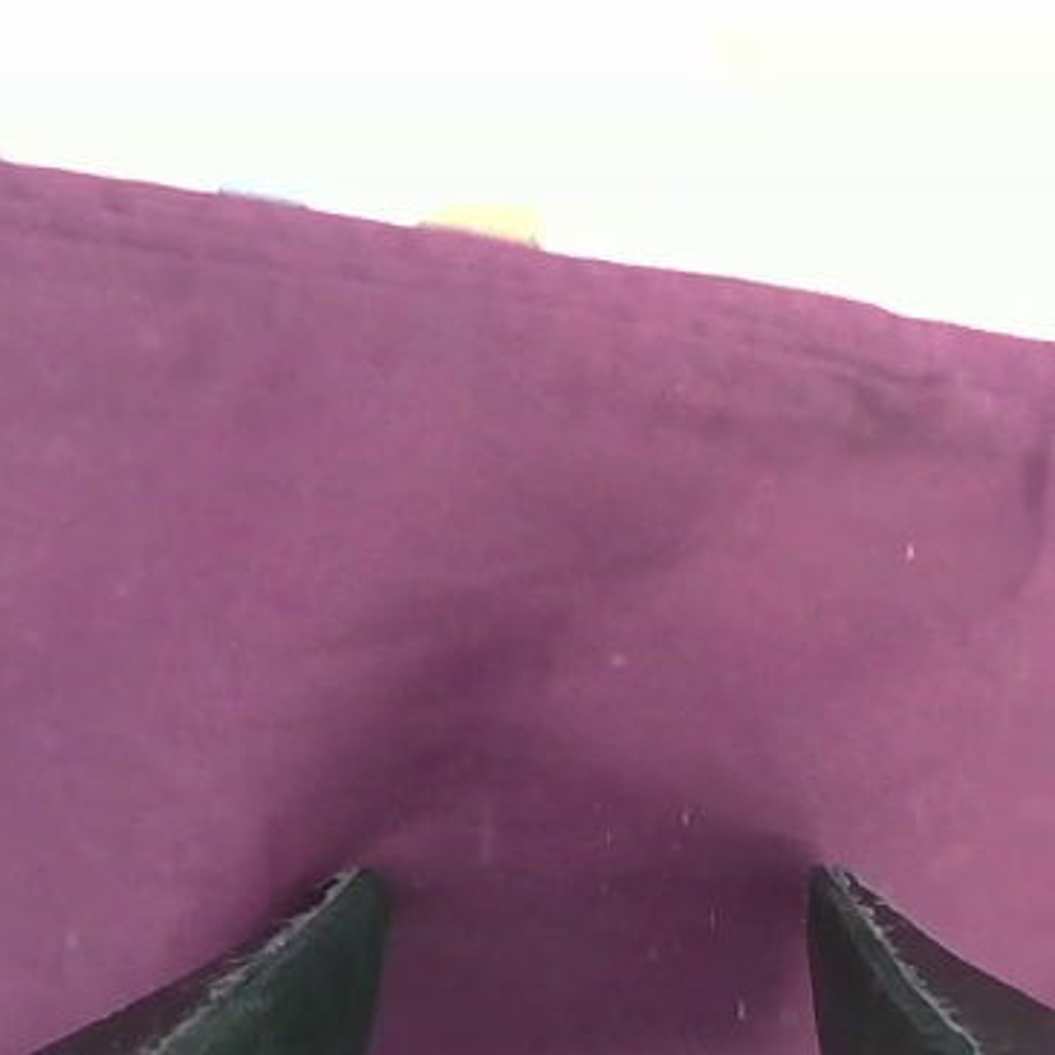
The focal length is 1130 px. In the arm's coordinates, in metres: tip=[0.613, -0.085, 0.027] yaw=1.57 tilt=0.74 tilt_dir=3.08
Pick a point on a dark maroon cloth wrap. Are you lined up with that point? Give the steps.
Dark maroon cloth wrap: at (192, 556)
Spot straight below the gripper: (595, 877)
Offset right in the picture ≈ -0.051 m
Offset up in the picture ≈ 0.042 m
Picture right, in the arm's axes = (cos(yaw), sin(yaw)) = (cos(1.57), sin(1.57)) = (0.001, 1.000)
Picture up, in the arm's axes = (-sin(yaw), cos(yaw)) = (-1.000, 0.001)
Move = offset right × picture right + offset up × picture up = -0.051 × (0.001, 1.000) + 0.042 × (-1.000, 0.001) = (-0.042, -0.051) m
Target = tip + move = (0.613, -0.085) + (-0.042, -0.051) = (0.571, -0.136) m
Distance to move = √((-0.042)² + (-0.051)²) = 0.066 m
Lined up (within 0.02 m)? 0.066 ≥ 0.02, so no
